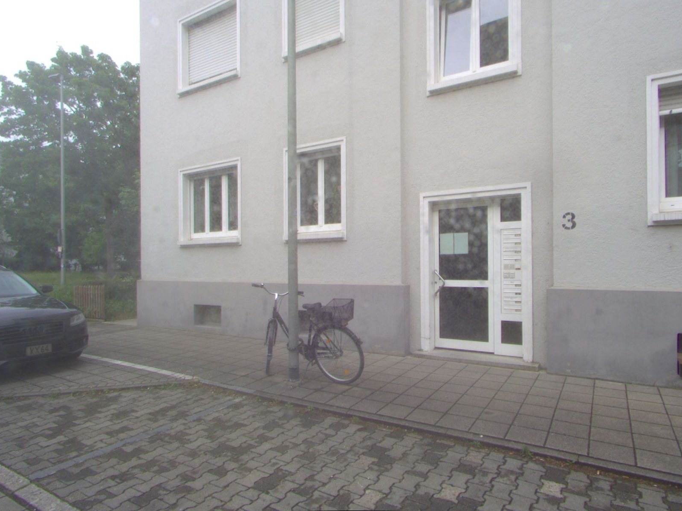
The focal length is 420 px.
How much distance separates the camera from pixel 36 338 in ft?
17.9

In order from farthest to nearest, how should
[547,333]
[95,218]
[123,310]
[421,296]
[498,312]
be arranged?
1. [95,218]
2. [123,310]
3. [421,296]
4. [498,312]
5. [547,333]

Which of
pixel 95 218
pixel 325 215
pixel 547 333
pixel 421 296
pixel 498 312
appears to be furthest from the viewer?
pixel 95 218

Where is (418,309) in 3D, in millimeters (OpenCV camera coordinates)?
(1167, 783, 6203)

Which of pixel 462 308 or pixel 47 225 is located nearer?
pixel 462 308

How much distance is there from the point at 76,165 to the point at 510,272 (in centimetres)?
2616

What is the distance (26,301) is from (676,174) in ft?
27.5

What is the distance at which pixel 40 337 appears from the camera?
18.0 feet

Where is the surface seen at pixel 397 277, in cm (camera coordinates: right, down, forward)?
(86, 32, 629)

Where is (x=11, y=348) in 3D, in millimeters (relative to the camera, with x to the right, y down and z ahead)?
(-4038, 1095, 5239)

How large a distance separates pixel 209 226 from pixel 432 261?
4.99 meters

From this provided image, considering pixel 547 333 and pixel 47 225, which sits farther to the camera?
pixel 47 225

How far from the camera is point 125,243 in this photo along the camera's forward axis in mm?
32804

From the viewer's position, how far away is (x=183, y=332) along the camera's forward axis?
28.2 feet

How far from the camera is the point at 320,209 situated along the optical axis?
733 centimetres

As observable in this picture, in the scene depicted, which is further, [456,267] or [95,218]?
[95,218]

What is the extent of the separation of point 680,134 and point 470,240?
106 inches

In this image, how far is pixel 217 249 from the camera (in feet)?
27.7

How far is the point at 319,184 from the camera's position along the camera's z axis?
7.80 m

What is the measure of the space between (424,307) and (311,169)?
342cm

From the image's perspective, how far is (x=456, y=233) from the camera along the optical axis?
6115 millimetres

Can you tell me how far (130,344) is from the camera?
7.48 m

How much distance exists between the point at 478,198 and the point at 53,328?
20.1 ft
